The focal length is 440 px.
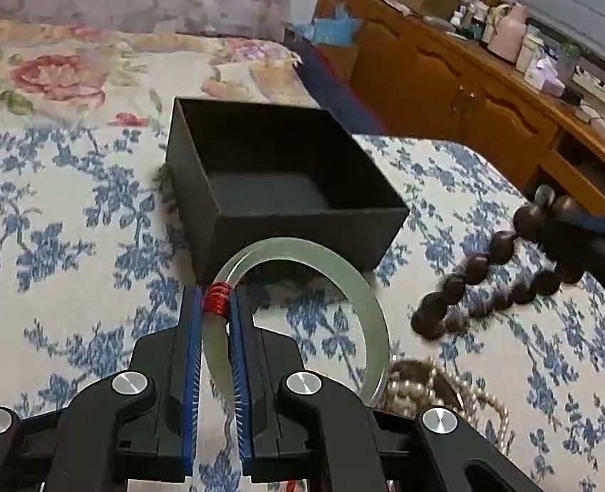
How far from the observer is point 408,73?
5.592 feet

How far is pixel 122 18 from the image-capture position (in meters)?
1.747

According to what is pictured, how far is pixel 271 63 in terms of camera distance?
4.268 feet

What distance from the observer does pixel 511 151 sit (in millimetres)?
1366

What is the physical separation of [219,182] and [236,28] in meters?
2.035

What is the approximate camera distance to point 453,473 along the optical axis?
2.49 inches

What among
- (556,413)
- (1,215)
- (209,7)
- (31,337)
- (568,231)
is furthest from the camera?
(209,7)

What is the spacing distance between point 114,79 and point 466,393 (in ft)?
3.471

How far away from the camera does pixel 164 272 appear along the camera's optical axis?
0.248 m

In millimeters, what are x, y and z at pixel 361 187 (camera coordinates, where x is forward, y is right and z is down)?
(314, 43, -41)

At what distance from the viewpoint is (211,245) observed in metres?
0.225

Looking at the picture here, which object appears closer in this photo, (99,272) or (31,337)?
(31,337)

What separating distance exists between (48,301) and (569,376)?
36.9 cm

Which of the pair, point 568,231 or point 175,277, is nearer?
point 568,231

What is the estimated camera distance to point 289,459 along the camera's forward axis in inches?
2.84

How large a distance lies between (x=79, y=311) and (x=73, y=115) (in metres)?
0.755

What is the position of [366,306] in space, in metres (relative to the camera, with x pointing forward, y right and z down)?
(0.156, 0.023, 0.022)

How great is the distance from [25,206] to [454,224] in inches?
13.92

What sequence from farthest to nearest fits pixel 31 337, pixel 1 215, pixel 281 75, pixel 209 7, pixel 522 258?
pixel 209 7 → pixel 281 75 → pixel 522 258 → pixel 1 215 → pixel 31 337

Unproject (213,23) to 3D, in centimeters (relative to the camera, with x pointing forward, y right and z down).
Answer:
(197.9, -42.1, -111.8)

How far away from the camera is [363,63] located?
6.286ft

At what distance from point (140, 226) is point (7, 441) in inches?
8.77

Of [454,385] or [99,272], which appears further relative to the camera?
[454,385]
